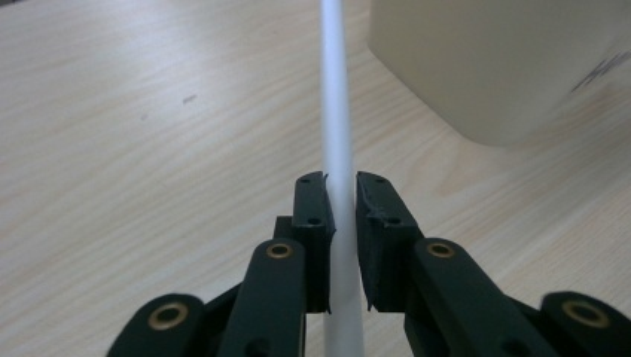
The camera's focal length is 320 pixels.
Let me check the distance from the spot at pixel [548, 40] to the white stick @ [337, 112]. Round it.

My estimate is 10 cm.

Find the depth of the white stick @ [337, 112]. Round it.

12 cm from the camera.

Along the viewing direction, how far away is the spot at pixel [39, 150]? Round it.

The camera is 20 cm from the spot at pixel [39, 150].

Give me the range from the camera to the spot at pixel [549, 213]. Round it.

I'd estimate 18 cm.

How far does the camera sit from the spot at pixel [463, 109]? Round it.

20 cm, roughly.

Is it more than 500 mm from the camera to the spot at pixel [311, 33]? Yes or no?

No

